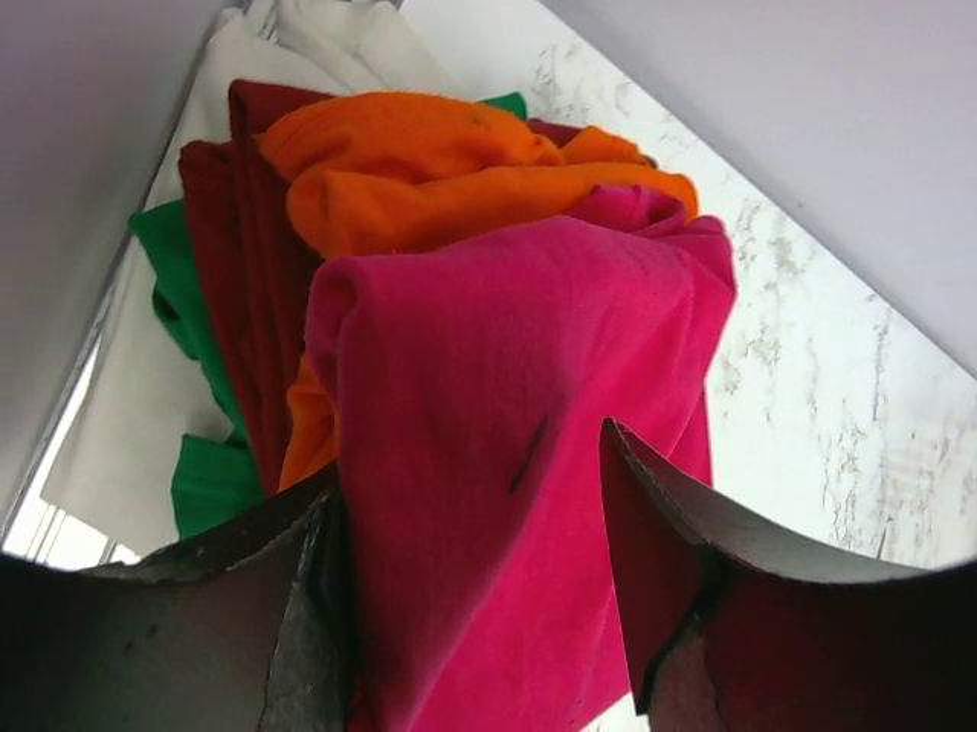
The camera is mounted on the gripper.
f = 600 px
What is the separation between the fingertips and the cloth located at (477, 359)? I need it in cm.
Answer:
The cloth located at (477, 359) is 3.5 cm away.
